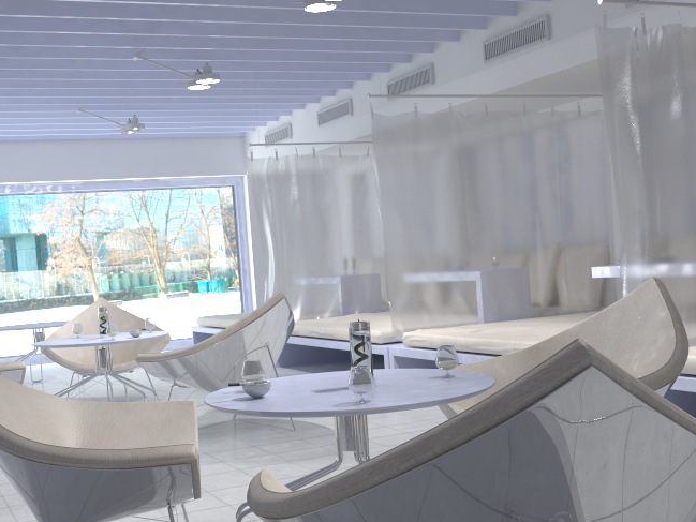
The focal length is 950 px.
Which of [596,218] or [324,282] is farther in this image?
[324,282]

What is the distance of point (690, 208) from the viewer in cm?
456

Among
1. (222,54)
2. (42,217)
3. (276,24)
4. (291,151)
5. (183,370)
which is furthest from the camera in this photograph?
(42,217)

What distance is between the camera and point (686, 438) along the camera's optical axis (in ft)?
4.97

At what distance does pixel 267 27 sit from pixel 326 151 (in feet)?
10.4

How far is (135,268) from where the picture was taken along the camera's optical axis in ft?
40.8

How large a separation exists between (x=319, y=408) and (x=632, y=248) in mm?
2556

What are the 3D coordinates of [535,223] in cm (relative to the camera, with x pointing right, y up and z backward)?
(134, 27, -694)

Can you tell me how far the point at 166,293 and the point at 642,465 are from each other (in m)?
11.5

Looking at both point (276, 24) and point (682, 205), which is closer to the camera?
point (682, 205)

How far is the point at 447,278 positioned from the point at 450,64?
5.81 ft

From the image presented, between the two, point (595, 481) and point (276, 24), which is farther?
point (276, 24)

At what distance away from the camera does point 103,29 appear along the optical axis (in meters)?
6.00

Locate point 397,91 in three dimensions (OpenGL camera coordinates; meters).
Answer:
(0.40, 1.41, -8.02)

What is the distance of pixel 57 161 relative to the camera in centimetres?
1030

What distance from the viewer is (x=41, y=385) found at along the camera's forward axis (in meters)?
8.14

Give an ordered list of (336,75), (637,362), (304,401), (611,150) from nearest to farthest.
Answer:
(304,401) → (637,362) → (611,150) → (336,75)

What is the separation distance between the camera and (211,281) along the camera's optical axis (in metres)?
12.9

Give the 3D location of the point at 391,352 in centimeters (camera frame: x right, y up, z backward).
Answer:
(29, -60, -632)

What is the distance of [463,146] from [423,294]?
1.07 metres

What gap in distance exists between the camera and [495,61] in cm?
682

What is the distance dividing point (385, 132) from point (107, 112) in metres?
3.81

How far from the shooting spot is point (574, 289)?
23.2 ft
